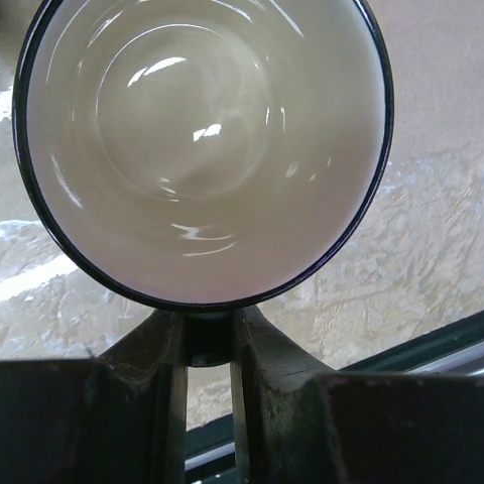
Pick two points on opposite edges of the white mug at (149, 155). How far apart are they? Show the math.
Real span ~ 9.3 cm
Edge pixels: (17, 155), (386, 155)
Apparent span = 386 - 17 = 369 px
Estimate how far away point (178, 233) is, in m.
0.13
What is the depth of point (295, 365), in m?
0.08
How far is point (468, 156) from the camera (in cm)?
19.7
